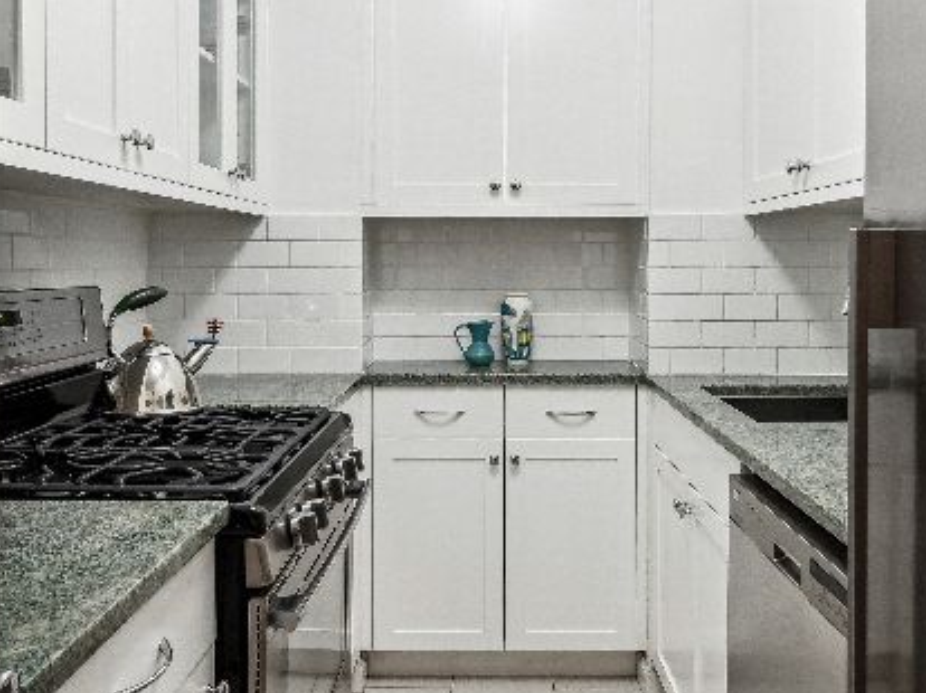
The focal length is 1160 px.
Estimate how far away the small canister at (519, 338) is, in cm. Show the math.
Endpoints: (516, 294), (516, 372)
Physical span ≈ 26.3 cm
Apparent span = 372 - 294 = 78 px
Depth = focal length × physical span / apparent span = 1160 × 26.3 / 78 = 391.1 cm
